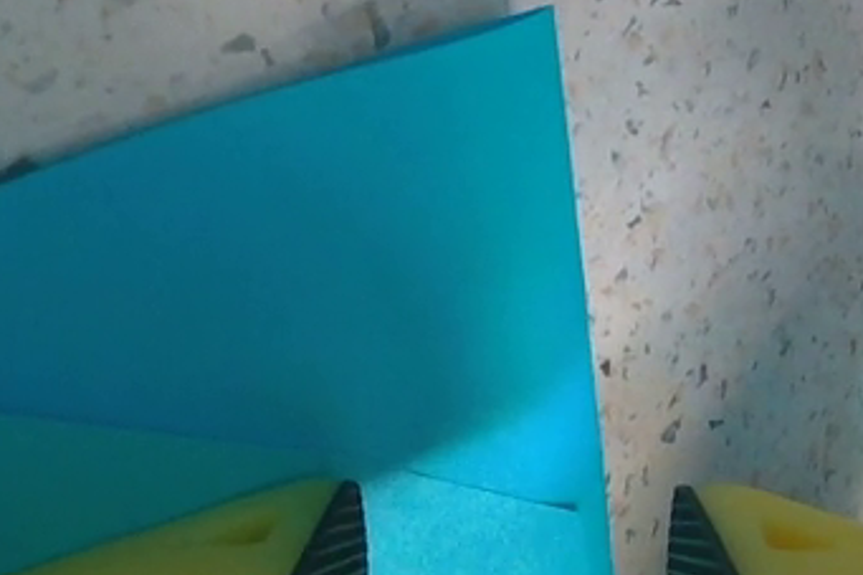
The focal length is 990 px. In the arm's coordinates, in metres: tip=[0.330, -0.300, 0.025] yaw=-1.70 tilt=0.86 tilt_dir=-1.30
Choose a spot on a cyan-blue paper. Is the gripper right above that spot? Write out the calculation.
Cyan-blue paper: pixel (320, 274)
Where the gripper would land: (425, 482)
Gap right in the picture ≈ -0.012 m
Gap up in the picture ≈ 0.025 m
Picture right, in the arm's axes = (cos(yaw), sin(yaw)) = (cos(-1.70), sin(-1.70)) = (-0.129, -0.992)
Picture up, in the arm's axes = (-sin(yaw), cos(yaw)) = (0.992, -0.129)
Move = gap right × picture right + gap up × picture up = -0.012 × (-0.129, -0.992) + 0.025 × (0.992, -0.129) = (0.026, 0.009) m
Target = tip + move = (0.330, -0.300) + (0.026, 0.009) = (0.356, -0.291) m
Distance to move = √(0.026² + 0.009²) = 0.028 m
Lined up (within 0.02 m)? 0.028 ≥ 0.02, so no
